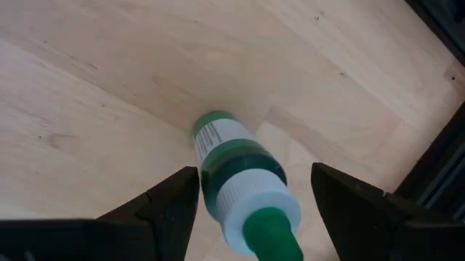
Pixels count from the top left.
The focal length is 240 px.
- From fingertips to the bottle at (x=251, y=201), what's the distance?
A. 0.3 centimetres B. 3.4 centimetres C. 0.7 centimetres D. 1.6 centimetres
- B
